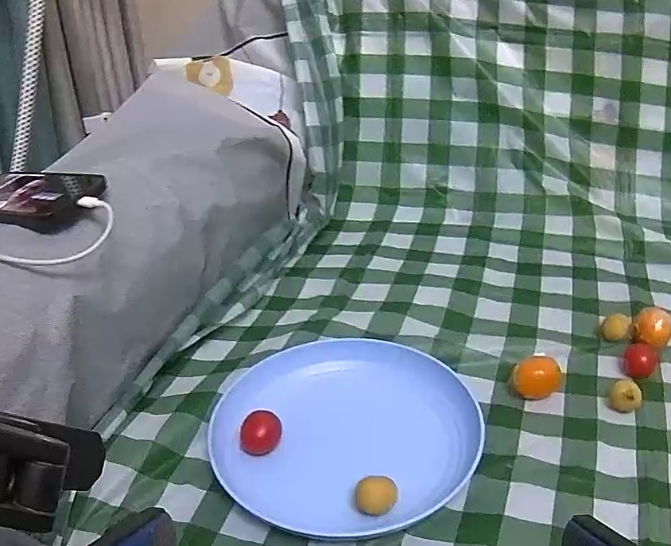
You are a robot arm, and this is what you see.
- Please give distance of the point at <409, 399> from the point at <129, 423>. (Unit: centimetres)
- around 22.1 centimetres
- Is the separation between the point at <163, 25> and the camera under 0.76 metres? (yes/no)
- no
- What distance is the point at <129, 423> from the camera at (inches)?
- around 17.2 inches
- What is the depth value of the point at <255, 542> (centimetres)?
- around 35.3 centimetres
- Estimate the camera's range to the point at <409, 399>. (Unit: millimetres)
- around 450 millimetres
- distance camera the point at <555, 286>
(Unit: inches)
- around 23.0 inches
